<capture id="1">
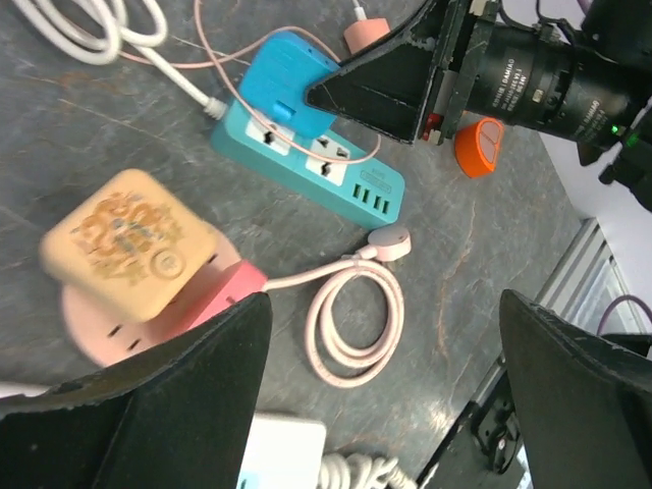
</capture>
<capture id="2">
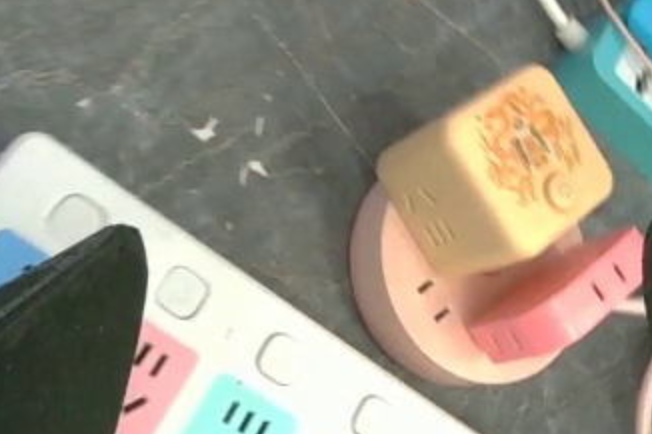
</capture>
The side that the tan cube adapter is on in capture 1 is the left.
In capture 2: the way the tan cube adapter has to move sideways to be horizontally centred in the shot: left.
